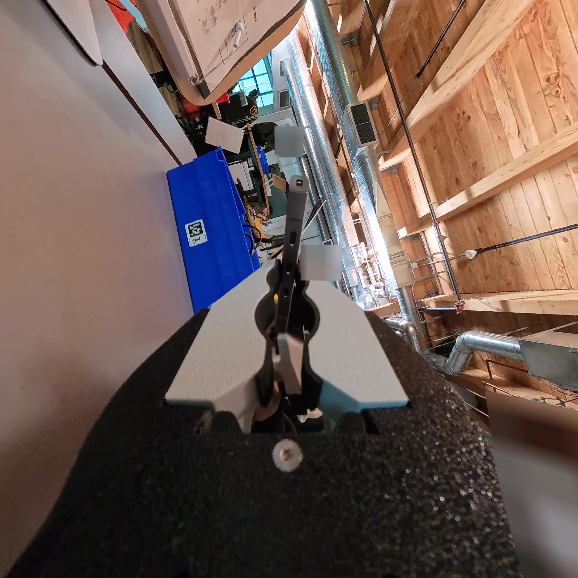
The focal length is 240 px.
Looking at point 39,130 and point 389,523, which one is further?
point 39,130

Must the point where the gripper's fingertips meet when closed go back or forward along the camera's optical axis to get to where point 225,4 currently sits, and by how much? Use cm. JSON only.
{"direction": "forward", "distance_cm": 11.5}

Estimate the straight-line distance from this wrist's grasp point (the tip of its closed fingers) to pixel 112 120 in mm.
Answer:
303

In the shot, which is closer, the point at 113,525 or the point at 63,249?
the point at 113,525

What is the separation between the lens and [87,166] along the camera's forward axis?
21.5 centimetres

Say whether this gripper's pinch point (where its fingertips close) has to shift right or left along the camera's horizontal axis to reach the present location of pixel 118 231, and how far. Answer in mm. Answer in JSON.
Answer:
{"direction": "left", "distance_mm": 164}

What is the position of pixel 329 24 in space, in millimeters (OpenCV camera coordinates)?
(640, -4153, 3803)

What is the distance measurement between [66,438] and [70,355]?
0.046 m

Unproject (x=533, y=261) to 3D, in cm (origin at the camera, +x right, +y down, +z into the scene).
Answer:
(254.2, -28.9, 252.0)

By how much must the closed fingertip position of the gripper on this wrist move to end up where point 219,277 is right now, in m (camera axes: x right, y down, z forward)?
(-0.106, -0.003, 0.213)

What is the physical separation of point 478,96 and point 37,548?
391.5cm

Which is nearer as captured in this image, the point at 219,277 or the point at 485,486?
the point at 485,486

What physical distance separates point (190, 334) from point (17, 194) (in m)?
0.157

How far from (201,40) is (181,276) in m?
0.280

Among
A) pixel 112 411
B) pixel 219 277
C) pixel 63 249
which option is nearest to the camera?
pixel 112 411

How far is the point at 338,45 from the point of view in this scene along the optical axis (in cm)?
380.3

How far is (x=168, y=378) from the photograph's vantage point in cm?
7.0

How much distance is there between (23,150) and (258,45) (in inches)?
13.58

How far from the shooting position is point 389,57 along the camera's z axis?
139.10 inches

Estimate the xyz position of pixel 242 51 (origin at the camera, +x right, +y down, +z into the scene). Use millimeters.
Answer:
(-63, -325, 331)

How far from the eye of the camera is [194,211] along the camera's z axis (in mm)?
394

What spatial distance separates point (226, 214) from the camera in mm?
384

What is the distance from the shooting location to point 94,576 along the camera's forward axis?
3.6 cm

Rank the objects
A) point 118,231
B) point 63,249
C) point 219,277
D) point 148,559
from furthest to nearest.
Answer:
1. point 219,277
2. point 118,231
3. point 63,249
4. point 148,559

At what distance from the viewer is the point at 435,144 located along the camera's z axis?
334.5 cm

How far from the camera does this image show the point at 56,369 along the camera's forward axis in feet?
0.450

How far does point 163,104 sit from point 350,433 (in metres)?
0.712
